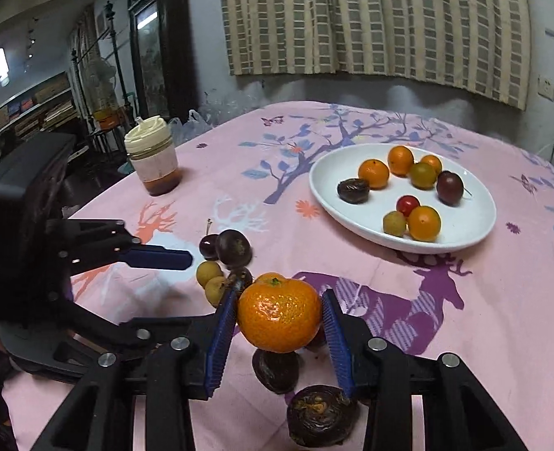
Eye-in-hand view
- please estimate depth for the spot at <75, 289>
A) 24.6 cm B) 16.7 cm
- A) 24.6 cm
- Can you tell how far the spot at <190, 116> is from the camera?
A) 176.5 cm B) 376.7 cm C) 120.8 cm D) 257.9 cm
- C) 120.8 cm
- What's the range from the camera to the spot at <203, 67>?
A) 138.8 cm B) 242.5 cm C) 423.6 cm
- A) 138.8 cm
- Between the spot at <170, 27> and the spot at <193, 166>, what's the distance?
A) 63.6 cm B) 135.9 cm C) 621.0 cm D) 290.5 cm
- B) 135.9 cm
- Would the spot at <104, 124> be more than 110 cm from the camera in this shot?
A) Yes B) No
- A) Yes
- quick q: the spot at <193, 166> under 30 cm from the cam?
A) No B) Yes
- A) No
